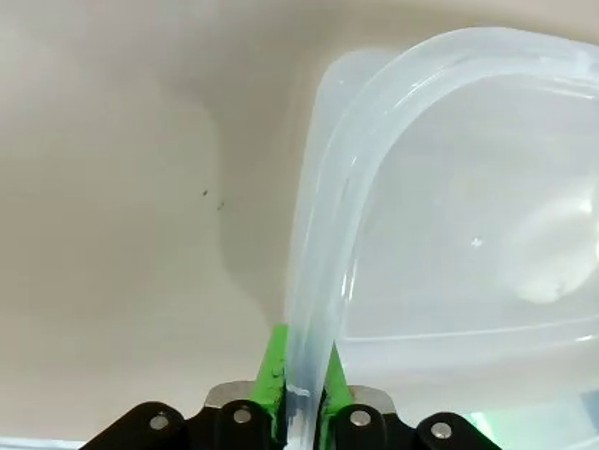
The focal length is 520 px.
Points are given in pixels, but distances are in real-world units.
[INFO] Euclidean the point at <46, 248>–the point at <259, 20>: 5 inches
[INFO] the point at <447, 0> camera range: 7 inches
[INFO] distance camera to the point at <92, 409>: 10 inches
